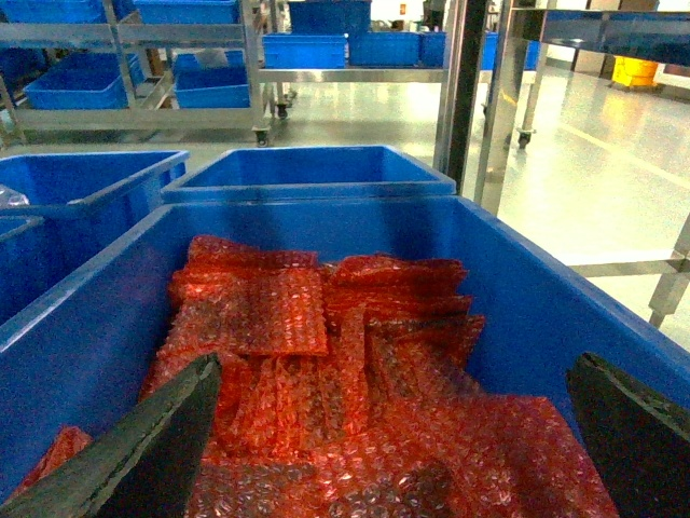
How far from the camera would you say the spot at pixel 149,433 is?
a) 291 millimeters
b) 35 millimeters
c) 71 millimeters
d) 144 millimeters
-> c
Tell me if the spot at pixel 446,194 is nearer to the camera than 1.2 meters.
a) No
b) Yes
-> b
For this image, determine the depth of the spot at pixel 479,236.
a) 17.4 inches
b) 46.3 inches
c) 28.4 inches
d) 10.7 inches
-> a
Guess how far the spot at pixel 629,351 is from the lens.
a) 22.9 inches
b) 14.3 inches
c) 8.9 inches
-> c
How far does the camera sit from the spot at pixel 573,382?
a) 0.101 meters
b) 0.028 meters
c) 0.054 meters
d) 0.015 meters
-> a
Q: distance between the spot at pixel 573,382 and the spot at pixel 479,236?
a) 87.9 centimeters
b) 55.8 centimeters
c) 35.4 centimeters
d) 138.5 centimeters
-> c
